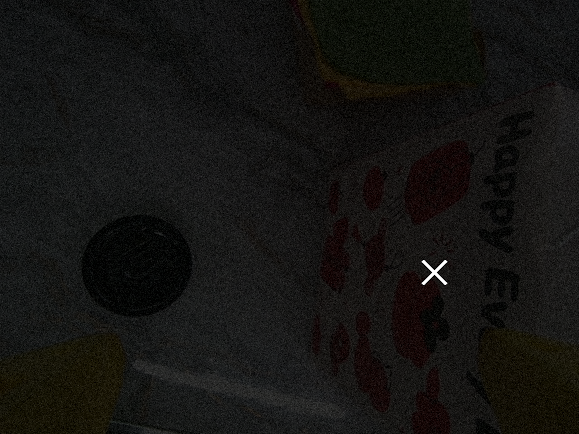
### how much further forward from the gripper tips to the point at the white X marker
4.1 inches

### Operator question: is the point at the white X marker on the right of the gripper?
yes

